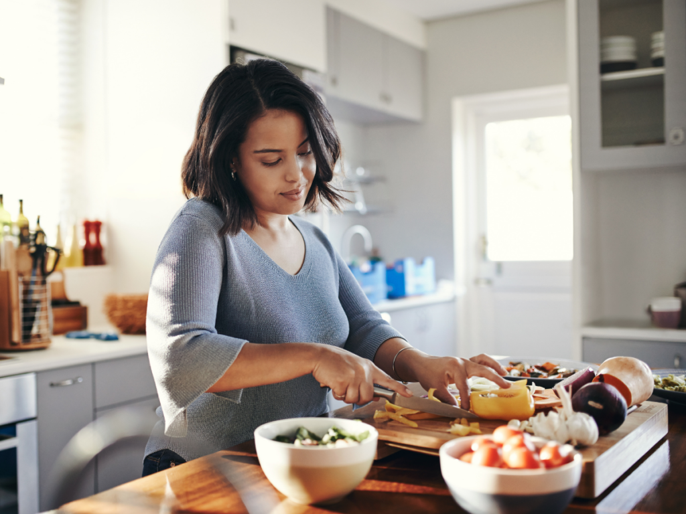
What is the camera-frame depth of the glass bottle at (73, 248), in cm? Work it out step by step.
Edges: (73, 224), (75, 266)
True span across the line of sight ≈ 20.0 cm
Span in the image = sqrt((75 - 73)^2 + (266 - 224)^2) = 42 px
Focal length ≈ 620 px
Distance = focal length * true span / span in the image = 620 * 20.0 / 42 = 295.2 cm
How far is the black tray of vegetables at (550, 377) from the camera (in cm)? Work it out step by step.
Edges: (499, 362), (599, 366)
True span across the line of sight ≈ 21.8 cm
Span in the image = sqrt((599 - 499)^2 + (366 - 362)^2) = 100 px
Distance = focal length * true span / span in the image = 620 * 21.8 / 100 = 135.2 cm
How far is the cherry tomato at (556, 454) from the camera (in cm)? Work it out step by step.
Edges: (539, 454), (572, 454)
True span across the line of sight ≈ 3.5 cm
Span in the image = 572 - 539 = 33 px
Distance = focal length * true span / span in the image = 620 * 3.5 / 33 = 65.8 cm
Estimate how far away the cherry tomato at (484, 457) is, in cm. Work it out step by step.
Edges: (472, 456), (502, 460)
True span across the line of sight ≈ 3.2 cm
Span in the image = sqrt((502 - 472)^2 + (460 - 456)^2) = 30 px
Distance = focal length * true span / span in the image = 620 * 3.2 / 30 = 66.1 cm
